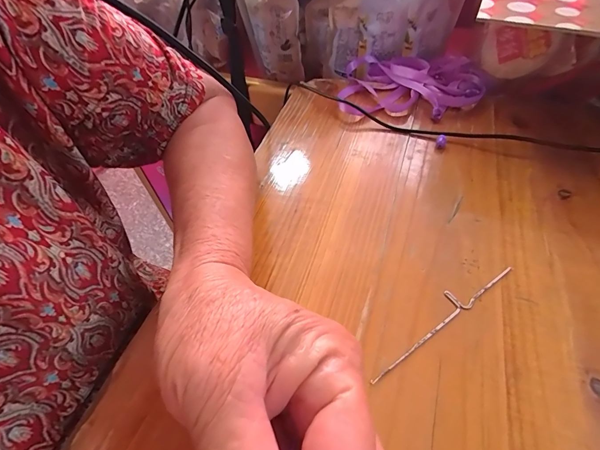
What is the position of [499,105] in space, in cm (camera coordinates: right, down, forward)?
(22.3, -13.3, 36.0)

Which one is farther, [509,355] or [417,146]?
[417,146]

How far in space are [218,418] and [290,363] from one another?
26 mm

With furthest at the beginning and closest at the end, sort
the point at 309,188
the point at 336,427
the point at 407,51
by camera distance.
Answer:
the point at 407,51
the point at 309,188
the point at 336,427

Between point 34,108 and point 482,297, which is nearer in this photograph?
point 34,108

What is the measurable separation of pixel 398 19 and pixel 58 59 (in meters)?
0.356

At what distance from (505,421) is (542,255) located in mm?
118

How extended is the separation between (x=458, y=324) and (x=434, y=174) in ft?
0.452

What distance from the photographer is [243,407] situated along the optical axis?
98 mm

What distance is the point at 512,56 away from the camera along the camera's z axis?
365 millimetres

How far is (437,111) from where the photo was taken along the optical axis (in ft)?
1.103

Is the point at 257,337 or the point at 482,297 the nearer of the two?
the point at 257,337

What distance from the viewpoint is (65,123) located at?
0.677 ft

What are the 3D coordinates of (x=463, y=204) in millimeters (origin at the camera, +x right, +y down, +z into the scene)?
(134, -17, 266)

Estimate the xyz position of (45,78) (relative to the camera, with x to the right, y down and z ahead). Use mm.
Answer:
(-138, -80, 183)

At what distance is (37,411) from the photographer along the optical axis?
0.211 meters

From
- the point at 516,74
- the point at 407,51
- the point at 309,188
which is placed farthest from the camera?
the point at 407,51

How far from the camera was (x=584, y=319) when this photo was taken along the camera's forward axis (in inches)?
7.73

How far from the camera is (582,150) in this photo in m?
0.282

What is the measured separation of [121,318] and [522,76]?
45.8cm

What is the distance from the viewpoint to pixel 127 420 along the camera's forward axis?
0.618 feet

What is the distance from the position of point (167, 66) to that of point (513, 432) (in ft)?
1.003

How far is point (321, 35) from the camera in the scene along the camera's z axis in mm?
435
